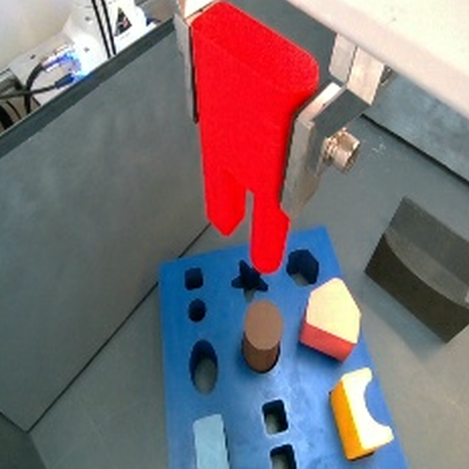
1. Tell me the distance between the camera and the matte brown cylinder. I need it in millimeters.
Approximately 322 mm
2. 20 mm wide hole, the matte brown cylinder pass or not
No
